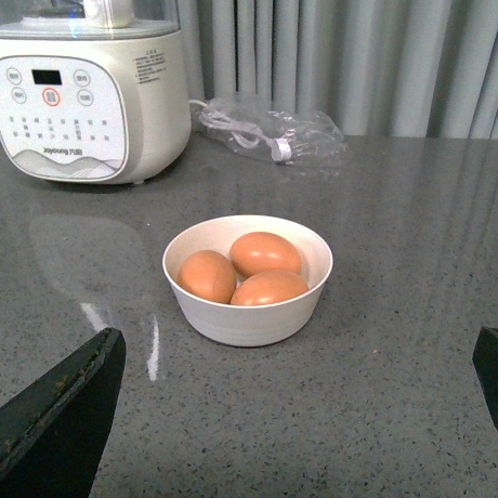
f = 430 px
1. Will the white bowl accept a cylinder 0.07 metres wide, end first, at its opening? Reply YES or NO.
YES
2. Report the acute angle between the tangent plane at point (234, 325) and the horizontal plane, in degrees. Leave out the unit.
74
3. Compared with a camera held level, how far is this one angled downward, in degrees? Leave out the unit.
31
